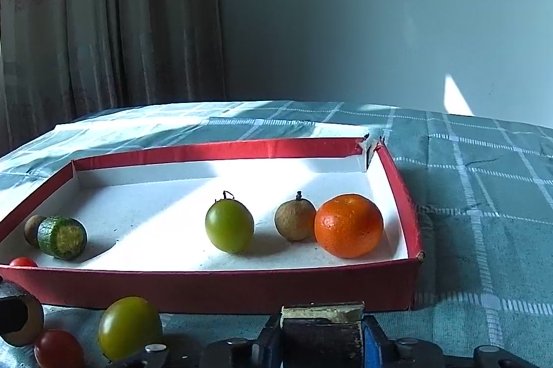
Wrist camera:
The table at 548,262 lies at a distance from the dark cucumber chunk at 321,341 of about 19.3 cm.
The estimated width of the brown longan is 3.0 cm.
The green tomato at 230,225 is roughly 3.7 cm across.
The shallow red box appears at a camera distance of 17.9 cm.
Looking at the red cherry tomato at 59,353 and the green tomato at 230,225, the camera sits closer to the red cherry tomato.
